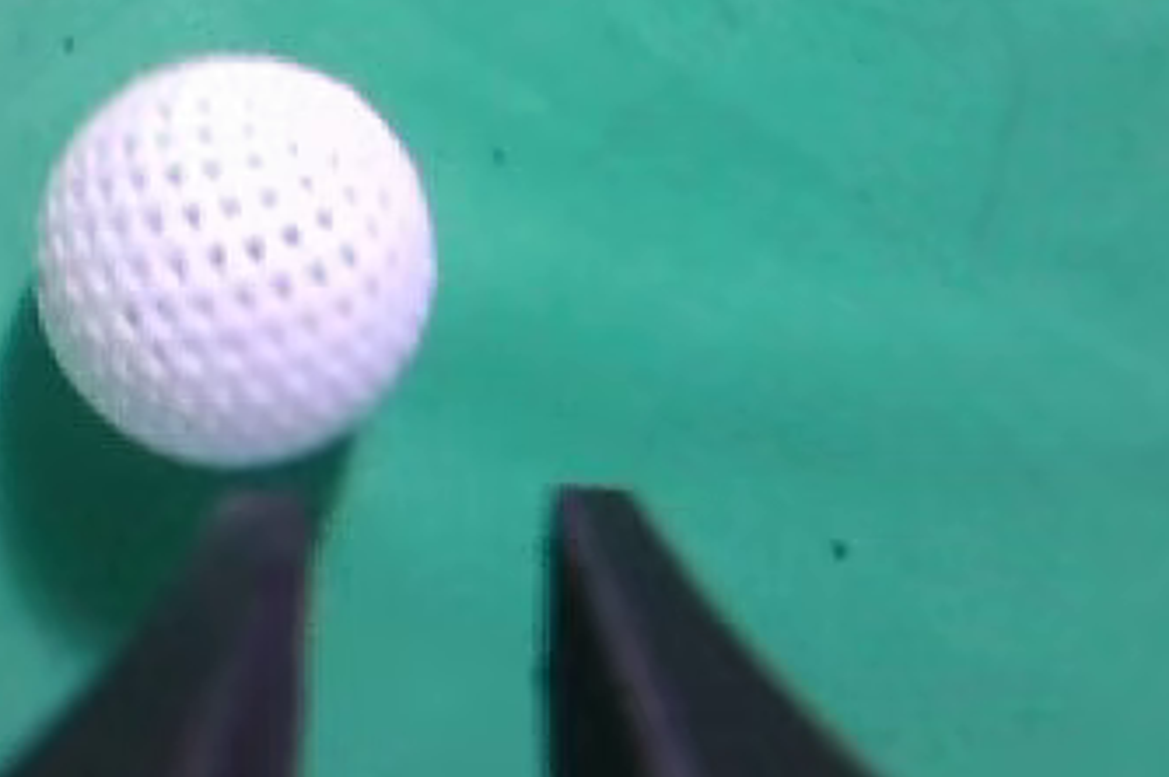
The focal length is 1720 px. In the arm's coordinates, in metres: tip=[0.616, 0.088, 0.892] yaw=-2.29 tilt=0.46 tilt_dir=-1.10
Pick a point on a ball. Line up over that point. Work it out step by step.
Ball: at (236, 222)
Spot straight below the gripper: (312, 485)
Error right in the picture ~ -0.012 m
Error up in the picture ~ 0.029 m
Picture right, in the arm's axes = (cos(yaw), sin(yaw)) = (cos(-2.29), sin(-2.29)) = (-0.659, -0.752)
Picture up, in the arm's axes = (-sin(yaw), cos(yaw)) = (0.752, -0.659)
Move = error right * picture right + error up * picture up = -0.012 * (-0.659, -0.752) + 0.029 * (0.752, -0.659) = (0.030, -0.010) m
Target = tip + move = (0.616, 0.088) + (0.030, -0.010) = (0.646, 0.078) m
Length of the move = sqrt(0.030**2 + (-0.010)**2) = 0.032 m
Lined up before moving (within 0.02 m)? 0.032 >= 0.02, so no
